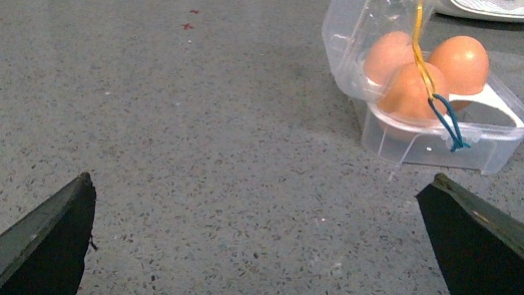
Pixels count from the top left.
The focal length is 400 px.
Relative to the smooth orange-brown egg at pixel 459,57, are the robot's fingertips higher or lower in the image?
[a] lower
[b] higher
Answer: [a]
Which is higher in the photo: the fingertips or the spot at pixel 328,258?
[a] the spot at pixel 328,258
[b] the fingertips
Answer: [b]
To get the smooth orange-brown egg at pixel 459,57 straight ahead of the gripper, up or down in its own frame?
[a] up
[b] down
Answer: [b]
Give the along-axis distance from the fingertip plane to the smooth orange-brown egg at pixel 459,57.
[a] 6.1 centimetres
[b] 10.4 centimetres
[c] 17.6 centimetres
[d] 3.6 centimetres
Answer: [c]
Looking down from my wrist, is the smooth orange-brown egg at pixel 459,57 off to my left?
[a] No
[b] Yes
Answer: [a]
